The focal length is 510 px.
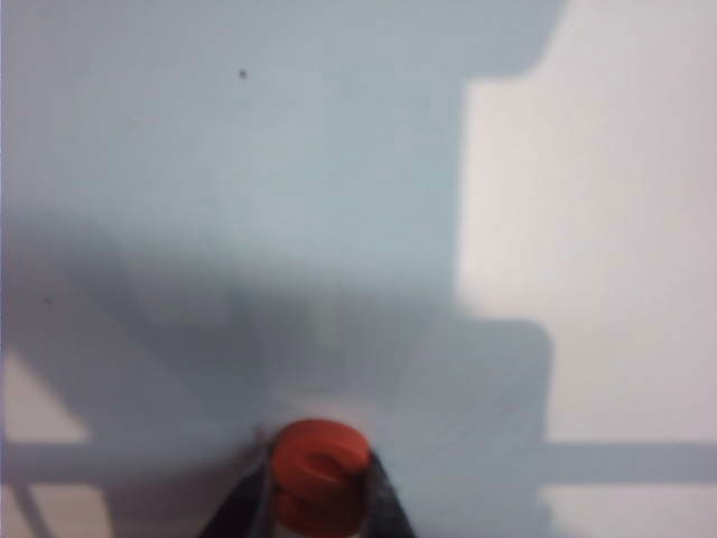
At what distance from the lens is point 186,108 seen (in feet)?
0.25

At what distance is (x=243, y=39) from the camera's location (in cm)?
7.3

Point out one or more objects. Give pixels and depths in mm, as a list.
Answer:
- orange-red letter (319, 475): 88 mm

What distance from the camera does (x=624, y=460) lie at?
3.83 inches

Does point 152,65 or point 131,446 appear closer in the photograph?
point 152,65

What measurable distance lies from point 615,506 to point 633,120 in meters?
0.07

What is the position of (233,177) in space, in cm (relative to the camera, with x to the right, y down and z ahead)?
(-2.0, -1.4, 7.9)

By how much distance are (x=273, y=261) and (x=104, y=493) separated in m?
0.06

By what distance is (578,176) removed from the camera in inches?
3.15

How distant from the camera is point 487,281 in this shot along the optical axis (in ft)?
0.28

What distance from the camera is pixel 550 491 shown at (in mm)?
99

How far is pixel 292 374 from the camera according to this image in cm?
9.0

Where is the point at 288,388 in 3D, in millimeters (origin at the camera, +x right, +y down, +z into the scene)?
(-14, 21, 90)

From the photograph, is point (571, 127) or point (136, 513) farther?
point (136, 513)

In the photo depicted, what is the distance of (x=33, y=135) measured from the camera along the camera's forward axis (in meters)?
0.08

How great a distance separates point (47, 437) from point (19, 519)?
0.02 metres
